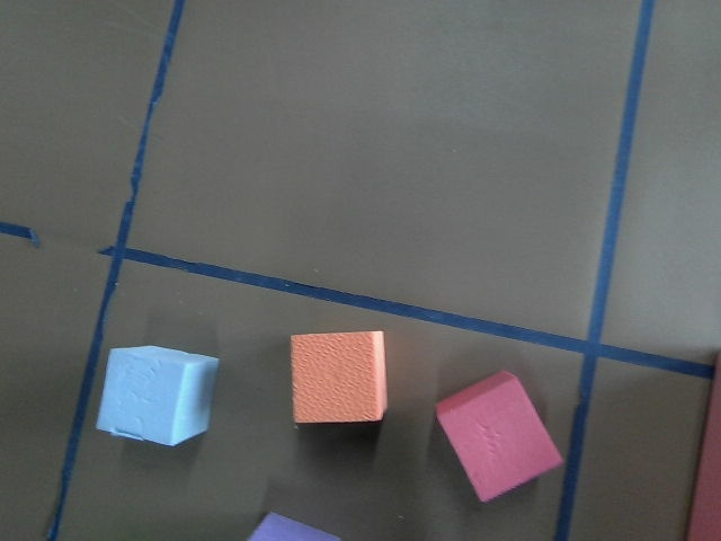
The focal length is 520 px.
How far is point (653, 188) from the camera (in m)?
0.402
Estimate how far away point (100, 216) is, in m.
0.459
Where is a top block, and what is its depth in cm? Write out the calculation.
Pixel: (339, 366)
Opposite edges: (337, 333), (340, 421)
Size in the image = sqrt((340 - 337)^2 + (421 - 333)^2) = 88 px
Real size ≈ 6.0 cm
Distance = focal length * real size / size in the image = 520 * 6.0 / 88 = 35.5 cm
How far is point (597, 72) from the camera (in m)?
0.416
